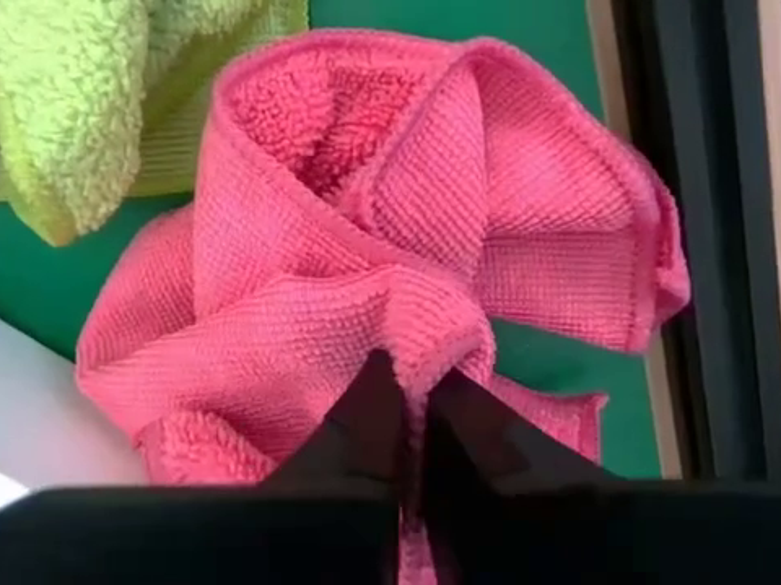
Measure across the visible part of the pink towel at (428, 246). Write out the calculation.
Real span ≈ 13.5 cm
Edge pixels: (114, 268), (679, 230)
Span in pixels = sqrt((679 - 114)^2 + (268 - 230)^2) = 566 px
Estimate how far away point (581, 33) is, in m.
0.12
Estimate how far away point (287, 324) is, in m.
0.10
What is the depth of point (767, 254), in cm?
12.1
